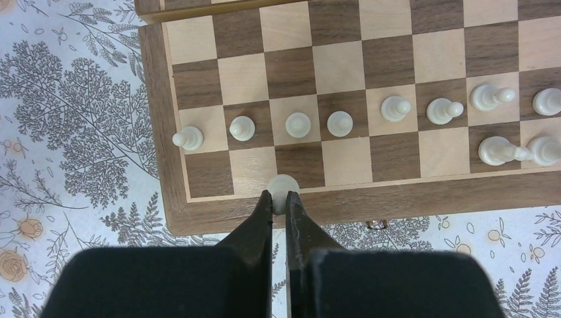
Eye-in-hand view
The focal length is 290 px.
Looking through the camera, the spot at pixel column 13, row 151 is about 23.1 cm away.
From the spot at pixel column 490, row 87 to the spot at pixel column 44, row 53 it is 31.6 cm.
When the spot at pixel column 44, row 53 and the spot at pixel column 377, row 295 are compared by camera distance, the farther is the spot at pixel column 44, row 53.
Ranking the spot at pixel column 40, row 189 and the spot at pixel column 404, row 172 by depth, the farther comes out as the spot at pixel column 40, row 189.
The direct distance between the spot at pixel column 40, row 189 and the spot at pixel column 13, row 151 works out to 3.7 cm.
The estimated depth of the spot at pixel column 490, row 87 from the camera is 16.9 cm.
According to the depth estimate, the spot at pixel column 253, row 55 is 18.3 cm from the camera.
